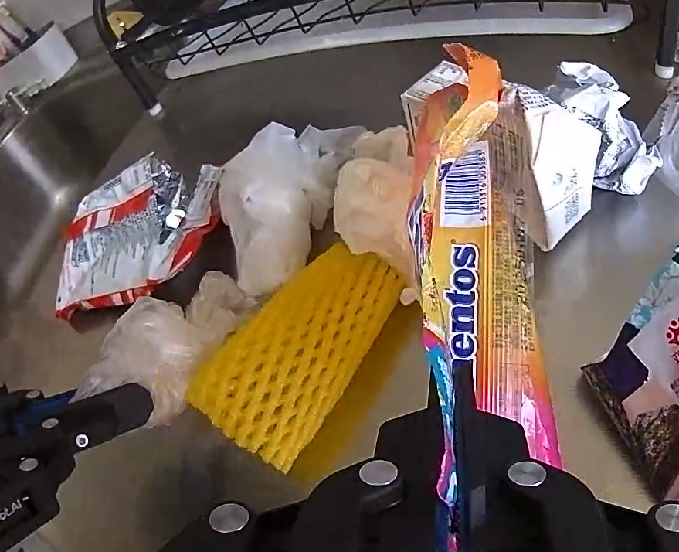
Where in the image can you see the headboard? I can't answer that: there isn't a headboard in the photo.
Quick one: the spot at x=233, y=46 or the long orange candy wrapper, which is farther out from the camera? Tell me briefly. Probably the spot at x=233, y=46.
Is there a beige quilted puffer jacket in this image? Nope
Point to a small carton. x=554, y=174
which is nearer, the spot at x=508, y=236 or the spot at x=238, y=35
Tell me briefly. Looks like the spot at x=508, y=236.
